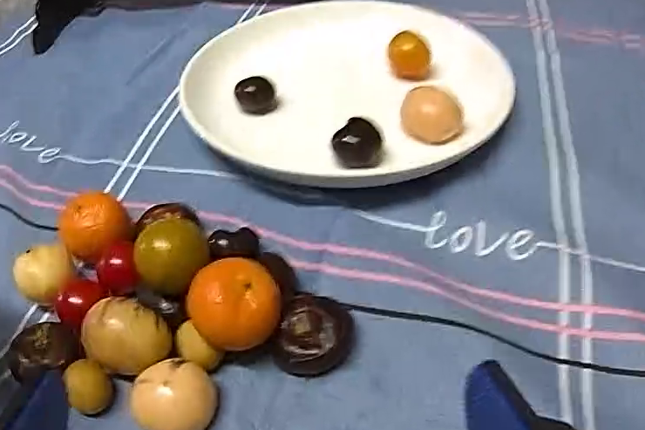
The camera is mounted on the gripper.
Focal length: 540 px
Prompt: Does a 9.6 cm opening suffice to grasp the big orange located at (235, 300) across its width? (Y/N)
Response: Y

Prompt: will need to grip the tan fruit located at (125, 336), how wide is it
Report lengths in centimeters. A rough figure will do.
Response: 4 cm

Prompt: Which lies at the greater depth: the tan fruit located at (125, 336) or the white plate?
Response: the white plate

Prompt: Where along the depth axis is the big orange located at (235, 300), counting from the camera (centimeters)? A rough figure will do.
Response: 24 cm

